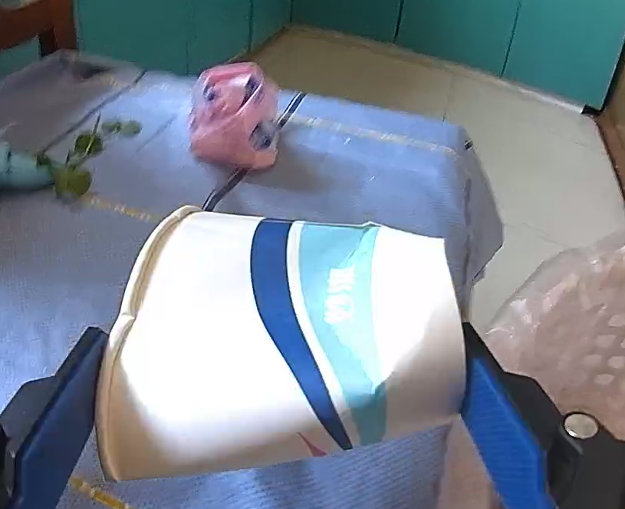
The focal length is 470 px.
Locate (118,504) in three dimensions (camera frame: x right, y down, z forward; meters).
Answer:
(-0.075, 0.102, 0.159)

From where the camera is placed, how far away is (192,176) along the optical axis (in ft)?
1.036

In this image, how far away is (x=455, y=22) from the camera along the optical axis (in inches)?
60.00

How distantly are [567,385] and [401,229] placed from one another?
0.150m

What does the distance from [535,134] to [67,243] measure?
4.865 ft

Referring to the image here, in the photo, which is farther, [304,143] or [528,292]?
[304,143]

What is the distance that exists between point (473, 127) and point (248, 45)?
787 mm

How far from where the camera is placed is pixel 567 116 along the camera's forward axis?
152.9cm

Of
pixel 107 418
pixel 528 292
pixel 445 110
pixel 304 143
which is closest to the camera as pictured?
pixel 107 418

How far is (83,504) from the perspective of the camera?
0.510 ft

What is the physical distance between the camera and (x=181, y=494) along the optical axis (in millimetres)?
166

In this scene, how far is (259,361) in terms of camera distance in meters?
0.105

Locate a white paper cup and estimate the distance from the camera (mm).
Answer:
(282, 345), 108 mm

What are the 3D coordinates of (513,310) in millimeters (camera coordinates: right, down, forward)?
(84, 25, 184)

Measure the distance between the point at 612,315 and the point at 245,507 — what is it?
216 millimetres

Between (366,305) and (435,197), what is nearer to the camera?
(366,305)

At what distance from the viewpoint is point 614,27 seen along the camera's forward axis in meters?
1.300

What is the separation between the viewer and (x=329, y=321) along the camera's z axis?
0.366ft
